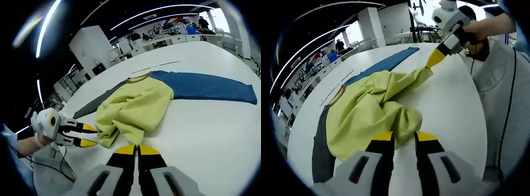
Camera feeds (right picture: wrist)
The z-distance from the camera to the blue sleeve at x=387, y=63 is 36.6 centimeters.
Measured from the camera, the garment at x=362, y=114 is 13.7 centimeters away.
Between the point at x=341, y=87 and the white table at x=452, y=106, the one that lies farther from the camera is the point at x=341, y=87.
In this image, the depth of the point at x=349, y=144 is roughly 12.7 centimeters.
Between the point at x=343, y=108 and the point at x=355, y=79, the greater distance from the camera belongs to the point at x=355, y=79.
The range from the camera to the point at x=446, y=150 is 10.1 centimeters.
